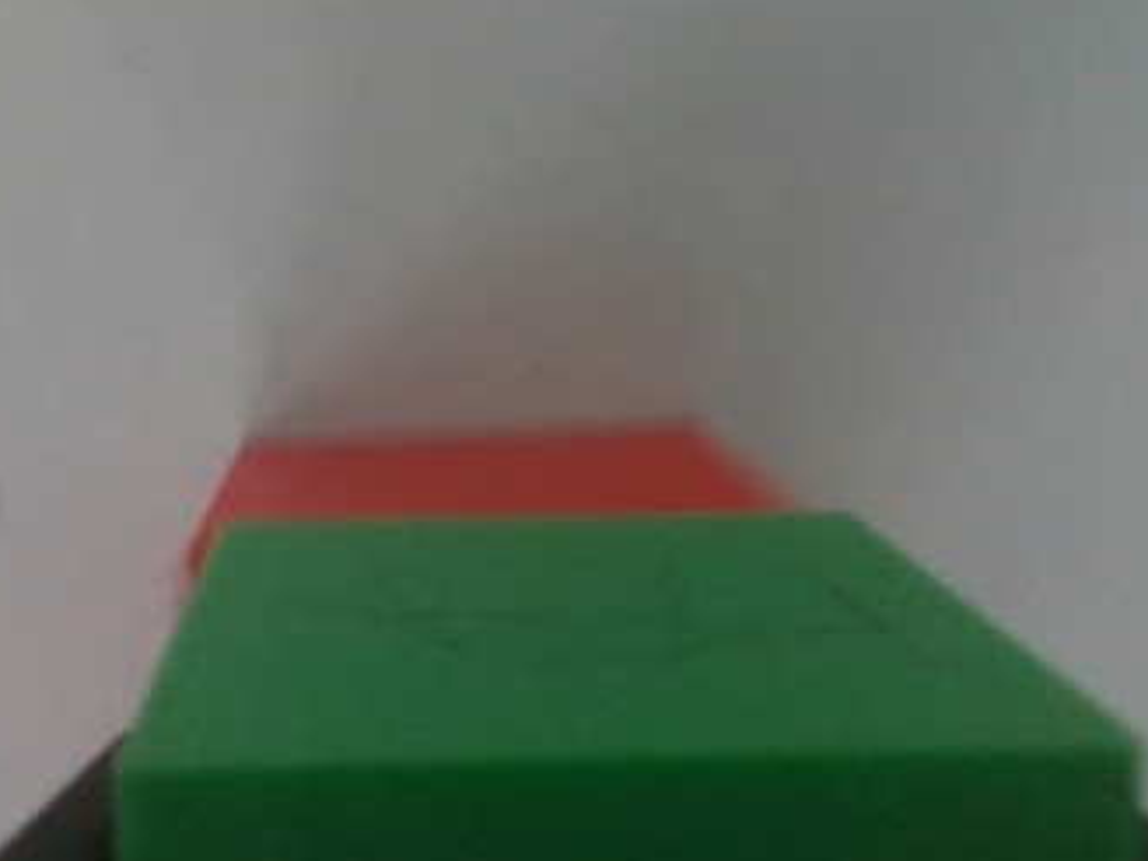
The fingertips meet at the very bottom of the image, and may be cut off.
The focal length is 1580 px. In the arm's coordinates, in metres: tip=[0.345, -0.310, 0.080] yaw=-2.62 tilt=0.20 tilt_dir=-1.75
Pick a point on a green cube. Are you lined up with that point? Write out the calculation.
Green cube: pixel (617, 757)
Going straight down, the gripper lands at: (482, 601)
Offset right in the picture ≈ -0.001 m
Offset up in the picture ≈ 0.020 m (measured in the arm's xy plane; from this camera angle, the point appears below the landing spot)
Picture right, in the arm's axes = (cos(yaw), sin(yaw)) = (cos(-2.62), sin(-2.62)) = (-0.867, -0.498)
Picture up, in the arm's axes = (-sin(yaw), cos(yaw)) = (0.498, -0.867)
Move = offset right × picture right + offset up × picture up = -0.001 × (-0.867, -0.498) + 0.020 × (0.498, -0.867) = (0.011, -0.017) m
New position = tip + move = (0.345, -0.310) + (0.011, -0.017) = (0.356, -0.327) m
Length of the move = √(0.011² + (-0.017)²) = 0.02025 m
Lined up (within 0.02 m)? 0.02025 ≥ 0.02, so no
